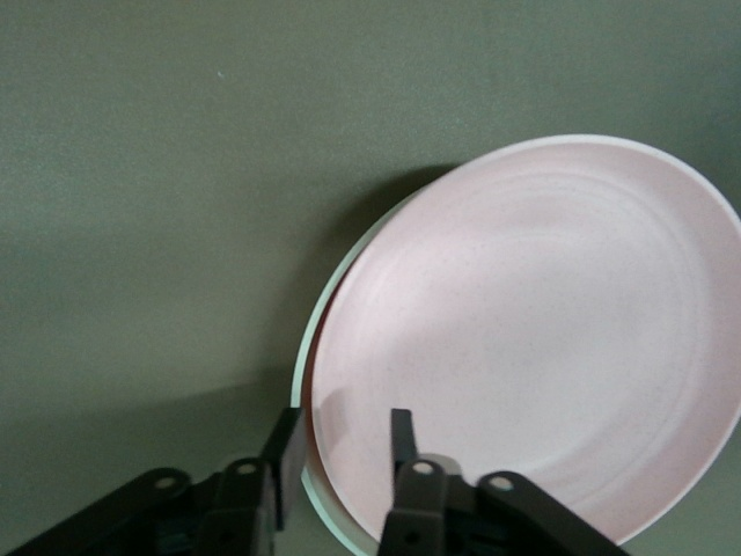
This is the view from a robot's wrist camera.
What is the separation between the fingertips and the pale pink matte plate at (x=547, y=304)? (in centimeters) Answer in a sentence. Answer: Distance from the claw tips to the pale pink matte plate is estimated at 11.2 centimetres.
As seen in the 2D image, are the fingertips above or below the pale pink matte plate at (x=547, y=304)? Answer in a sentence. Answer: In the 2D image, the fingertips are below the pale pink matte plate at (x=547, y=304).
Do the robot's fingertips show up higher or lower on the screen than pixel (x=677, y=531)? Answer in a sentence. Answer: In the shot, the robot's fingertips appear higher than pixel (x=677, y=531).
